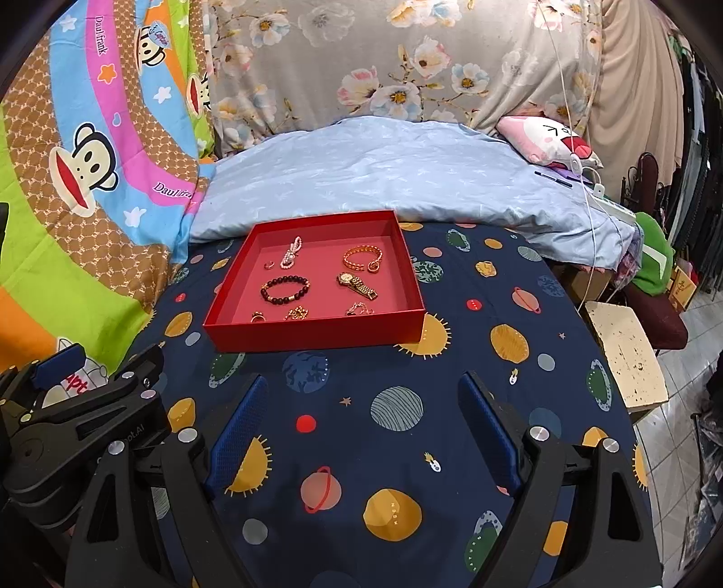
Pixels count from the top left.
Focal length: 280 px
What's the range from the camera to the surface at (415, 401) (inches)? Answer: The distance between the lens and the surface at (415, 401) is 10.0in.
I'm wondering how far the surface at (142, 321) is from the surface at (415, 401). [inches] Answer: The surface at (415, 401) and the surface at (142, 321) are 17.2in apart.
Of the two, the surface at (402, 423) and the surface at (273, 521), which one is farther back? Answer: Measured from the camera, the farther of the surface at (402, 423) and the surface at (273, 521) is the surface at (402, 423).
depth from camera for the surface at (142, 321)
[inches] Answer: The distance from the camera to the surface at (142, 321) is 14.2in.
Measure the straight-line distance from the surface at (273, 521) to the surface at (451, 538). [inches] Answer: Measured point to point, the surface at (273, 521) and the surface at (451, 538) are 5.8in apart.
